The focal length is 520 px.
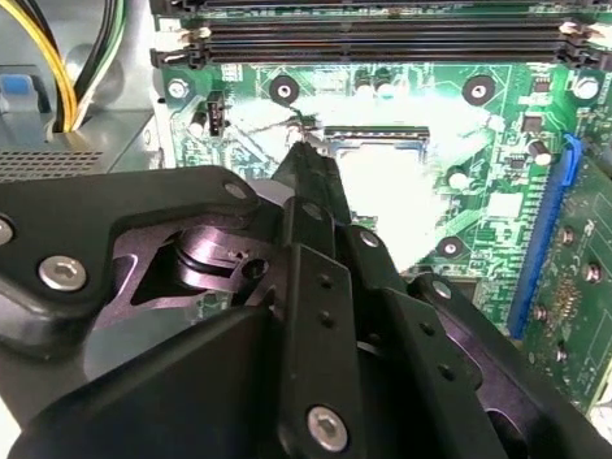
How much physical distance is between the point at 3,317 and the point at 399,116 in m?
0.173

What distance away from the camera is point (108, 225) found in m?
0.082

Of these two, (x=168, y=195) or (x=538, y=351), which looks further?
(x=538, y=351)

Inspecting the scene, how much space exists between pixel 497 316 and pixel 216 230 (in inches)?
7.87

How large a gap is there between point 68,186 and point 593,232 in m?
0.177

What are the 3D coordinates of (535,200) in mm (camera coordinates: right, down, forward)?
(99, -12, 228)

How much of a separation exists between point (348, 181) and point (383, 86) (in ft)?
0.138

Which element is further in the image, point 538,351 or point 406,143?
point 538,351

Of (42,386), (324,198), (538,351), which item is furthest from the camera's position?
(538,351)

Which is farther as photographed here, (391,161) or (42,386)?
(391,161)

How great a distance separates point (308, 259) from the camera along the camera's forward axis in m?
0.098

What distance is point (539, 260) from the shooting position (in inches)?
9.16

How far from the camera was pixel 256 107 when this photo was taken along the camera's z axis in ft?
0.685

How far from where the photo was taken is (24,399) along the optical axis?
0.061m

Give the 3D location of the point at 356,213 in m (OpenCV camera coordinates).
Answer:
(0.022, -0.007, 0.230)

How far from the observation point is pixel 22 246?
0.227 feet

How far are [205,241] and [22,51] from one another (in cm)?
16.2

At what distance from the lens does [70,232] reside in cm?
7.6

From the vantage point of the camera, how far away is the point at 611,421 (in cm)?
27.1

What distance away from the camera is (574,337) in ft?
0.665

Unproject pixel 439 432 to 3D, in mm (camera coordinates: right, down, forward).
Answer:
(19, 28, 74)

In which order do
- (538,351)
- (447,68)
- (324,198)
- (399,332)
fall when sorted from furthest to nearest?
(538,351), (447,68), (324,198), (399,332)

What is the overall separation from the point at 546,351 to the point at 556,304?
0.93 inches
